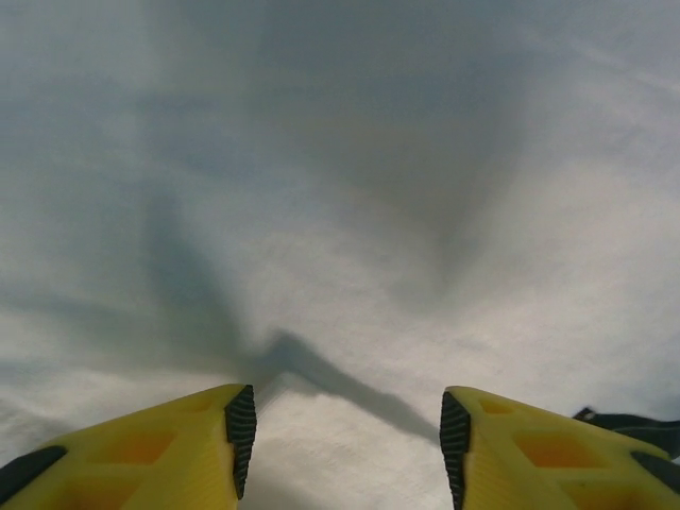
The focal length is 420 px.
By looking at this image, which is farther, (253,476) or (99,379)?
(253,476)

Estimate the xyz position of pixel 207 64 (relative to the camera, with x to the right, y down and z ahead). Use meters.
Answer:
(-0.024, -0.034, 0.074)

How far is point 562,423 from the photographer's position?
0.07 m

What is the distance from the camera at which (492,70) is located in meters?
0.08

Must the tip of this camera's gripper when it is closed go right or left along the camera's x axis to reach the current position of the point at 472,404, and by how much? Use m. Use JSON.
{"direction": "right", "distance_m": 0.024}

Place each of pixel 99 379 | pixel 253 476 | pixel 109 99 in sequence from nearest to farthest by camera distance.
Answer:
1. pixel 109 99
2. pixel 99 379
3. pixel 253 476

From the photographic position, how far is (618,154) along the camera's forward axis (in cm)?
9.8

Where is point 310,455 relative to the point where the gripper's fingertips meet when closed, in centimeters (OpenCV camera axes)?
(-1.0, 2.3, 2.5)

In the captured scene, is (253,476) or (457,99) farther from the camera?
(253,476)

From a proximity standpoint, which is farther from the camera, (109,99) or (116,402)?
(116,402)

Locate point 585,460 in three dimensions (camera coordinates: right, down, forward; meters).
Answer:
(0.038, 0.032, 0.064)

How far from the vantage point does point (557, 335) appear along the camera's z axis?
11.8 cm

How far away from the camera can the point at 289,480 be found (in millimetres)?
121

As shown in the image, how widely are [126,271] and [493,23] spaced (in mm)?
89

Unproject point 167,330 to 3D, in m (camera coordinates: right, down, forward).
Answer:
(-0.039, 0.017, 0.094)

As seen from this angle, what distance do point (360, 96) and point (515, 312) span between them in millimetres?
71

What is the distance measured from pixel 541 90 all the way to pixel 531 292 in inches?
2.01

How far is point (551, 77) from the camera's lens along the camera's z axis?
87 millimetres

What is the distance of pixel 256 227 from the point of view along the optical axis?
88 millimetres

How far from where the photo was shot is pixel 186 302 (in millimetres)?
92

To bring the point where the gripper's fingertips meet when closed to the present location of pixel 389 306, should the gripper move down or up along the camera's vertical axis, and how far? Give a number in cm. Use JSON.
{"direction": "up", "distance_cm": 2.1}

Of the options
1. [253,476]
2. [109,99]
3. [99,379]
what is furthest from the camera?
[253,476]

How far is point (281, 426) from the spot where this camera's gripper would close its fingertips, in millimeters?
28

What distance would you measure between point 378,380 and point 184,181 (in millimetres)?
71

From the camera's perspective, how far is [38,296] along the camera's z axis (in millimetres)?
85

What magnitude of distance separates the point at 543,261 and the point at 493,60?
2.05 inches

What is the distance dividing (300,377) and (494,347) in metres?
0.06
